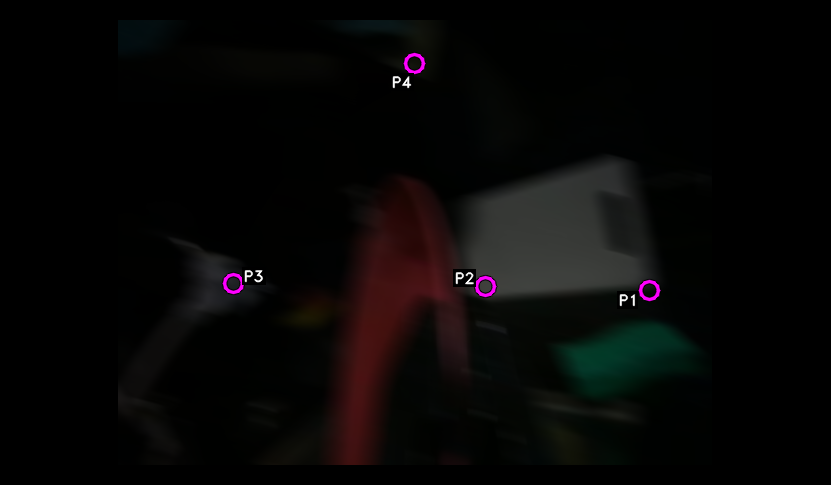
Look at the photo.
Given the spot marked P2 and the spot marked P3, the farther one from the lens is the spot marked P2.
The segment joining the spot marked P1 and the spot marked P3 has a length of 20.3 inches.
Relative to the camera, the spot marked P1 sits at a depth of 20.2 inches.
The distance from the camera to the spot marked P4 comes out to 18.3 inches.
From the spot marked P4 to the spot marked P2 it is 15.7 inches.
